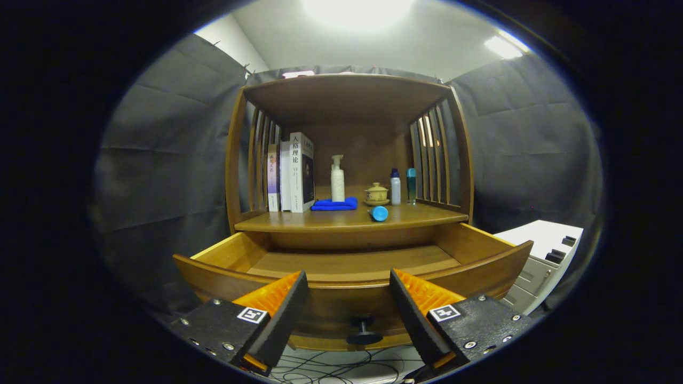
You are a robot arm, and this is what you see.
Input: For this photo, is the point at (257, 242) or the folded blue cloth closer to the camera? Answer in a sentence. Don't guess: give "unknown" if it isn't shown.
Output: Comparing how far the point at (257, 242) and the folded blue cloth are from the camera, the nearer is the point at (257, 242).
Input: Compared with the wooden drawer @ (480, 250), is the point at (462, 282) farther from the camera? Write 1 for yes and 0 for no. Don't guess: give "unknown" if it isn't shown.
Output: 0
Input: How much distance separates the camera from the small lidded tea bowl, in meters? Answer in a sentence. Don't guess: give "unknown" if it isn't shown.
Output: The small lidded tea bowl lies at roughly 0.540 metres from the camera.
Input: what is distance of the point at (272, 108) to the camera
Measure in meters. Answer in a sentence.
Output: Looking through the camera, the point at (272, 108) is about 0.422 metres away.
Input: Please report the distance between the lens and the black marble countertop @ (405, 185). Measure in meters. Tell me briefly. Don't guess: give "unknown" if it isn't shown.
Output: unknown
Input: is there a wooden cabinet here
Write 1 for yes and 0 for no.
Output: 1
Input: the point at (283, 241) further than 1 metre from cam
Write 1 for yes and 0 for no.
Output: 0
